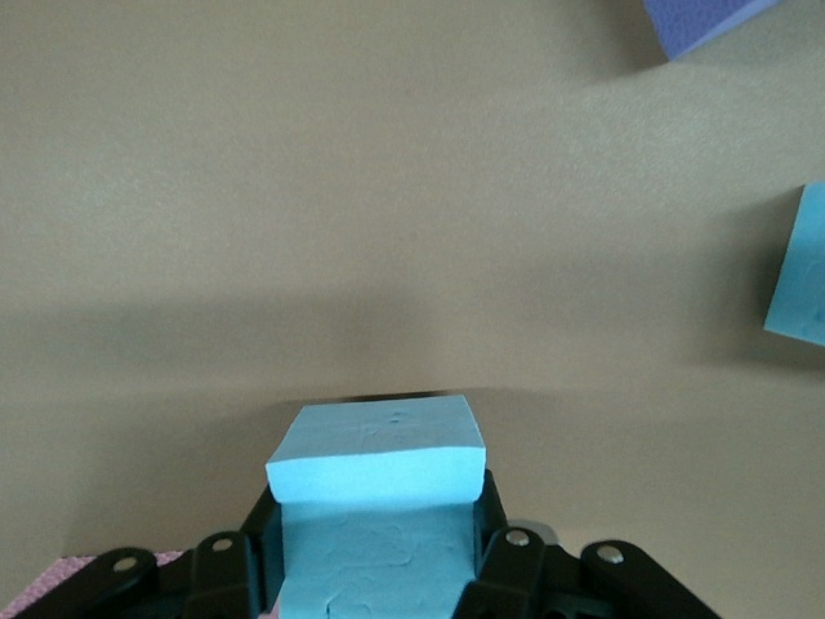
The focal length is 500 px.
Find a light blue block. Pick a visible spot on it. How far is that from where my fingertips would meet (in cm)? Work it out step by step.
Where the fingertips would meet: at (382, 493), depth ≈ 16.4 cm
Light blue block: at (377, 482), depth ≈ 13.2 cm
Ahead = object depth - fingertip depth = 13.2 - 16.4 = -3.2 cm
Right of the fingertips ≈ 0.1 cm
Down from the fingertips ≈ -1.4 cm
Straight-line distance = √(ahead² + right² + down²) = √((-3.2)² + 0.1² + (-1.4)²) = 3.5 cm
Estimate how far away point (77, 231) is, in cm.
20.0
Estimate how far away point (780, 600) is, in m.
0.218
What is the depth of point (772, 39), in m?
0.185
